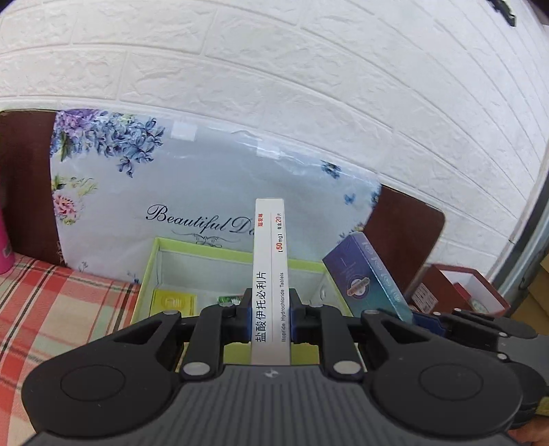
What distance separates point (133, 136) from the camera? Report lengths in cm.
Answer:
About 26.2 cm
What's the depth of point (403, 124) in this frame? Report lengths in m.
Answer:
About 0.340 m
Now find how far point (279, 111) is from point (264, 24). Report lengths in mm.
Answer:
About 122 mm
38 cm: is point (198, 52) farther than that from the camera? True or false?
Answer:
False
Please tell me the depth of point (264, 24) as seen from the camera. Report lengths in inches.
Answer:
About 9.4 in
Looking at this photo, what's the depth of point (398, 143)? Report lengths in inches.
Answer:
About 14.0 in
